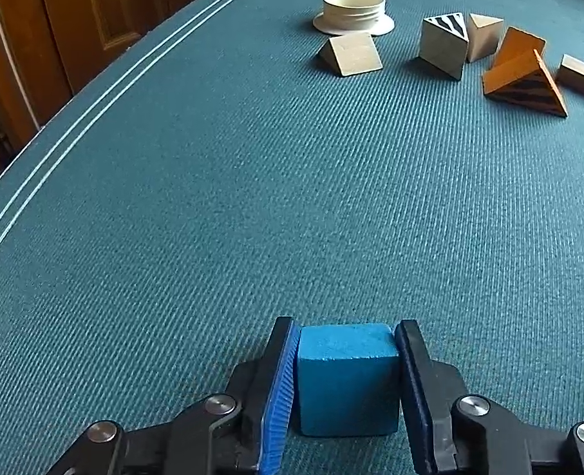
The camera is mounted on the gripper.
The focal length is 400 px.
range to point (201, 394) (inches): 4.7
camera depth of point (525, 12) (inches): 12.4
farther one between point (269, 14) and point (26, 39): point (26, 39)
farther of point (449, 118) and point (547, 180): point (449, 118)
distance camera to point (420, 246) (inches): 5.8
